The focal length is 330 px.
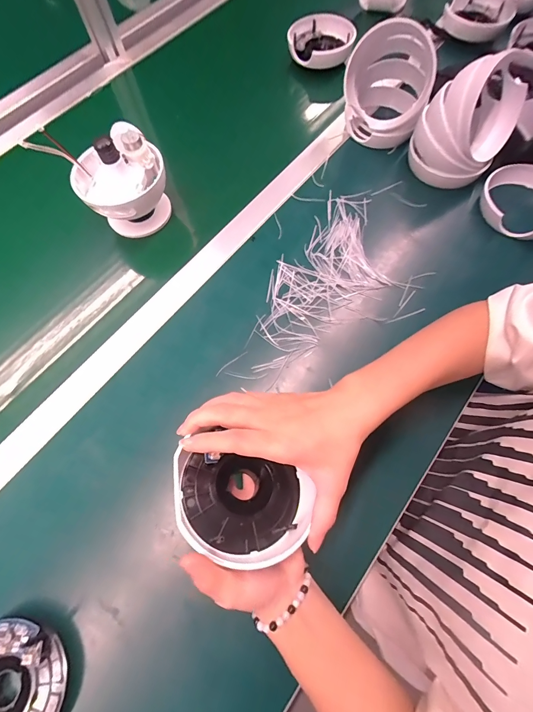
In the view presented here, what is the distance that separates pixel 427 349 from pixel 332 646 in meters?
0.254

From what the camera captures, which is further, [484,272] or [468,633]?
[484,272]

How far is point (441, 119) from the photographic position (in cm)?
43.2

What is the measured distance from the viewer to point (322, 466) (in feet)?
0.798

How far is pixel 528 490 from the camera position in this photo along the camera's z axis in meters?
0.229

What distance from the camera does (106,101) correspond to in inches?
27.96

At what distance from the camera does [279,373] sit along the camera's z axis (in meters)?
0.394

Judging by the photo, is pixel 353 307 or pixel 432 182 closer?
pixel 353 307

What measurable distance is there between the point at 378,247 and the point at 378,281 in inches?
2.34

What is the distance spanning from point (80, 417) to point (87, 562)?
0.487 feet

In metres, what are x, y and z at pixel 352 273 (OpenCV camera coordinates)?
(0.116, -0.112, 0.442)

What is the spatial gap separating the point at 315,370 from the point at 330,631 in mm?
237

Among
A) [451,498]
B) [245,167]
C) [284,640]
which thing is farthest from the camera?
[245,167]

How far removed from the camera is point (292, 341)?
408 millimetres

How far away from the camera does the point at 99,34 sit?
60.5 cm

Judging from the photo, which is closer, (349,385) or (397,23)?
(349,385)

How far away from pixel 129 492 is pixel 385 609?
322mm

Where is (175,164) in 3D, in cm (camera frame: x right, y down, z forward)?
(-27.8, -58.6, 100.1)

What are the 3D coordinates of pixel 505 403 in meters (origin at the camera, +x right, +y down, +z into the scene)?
(0.237, 0.046, 0.327)

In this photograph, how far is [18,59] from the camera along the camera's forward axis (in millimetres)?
1054

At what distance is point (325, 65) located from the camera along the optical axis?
595 millimetres

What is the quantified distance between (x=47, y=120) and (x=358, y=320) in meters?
0.785

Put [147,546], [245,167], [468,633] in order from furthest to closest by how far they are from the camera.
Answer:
1. [245,167]
2. [147,546]
3. [468,633]
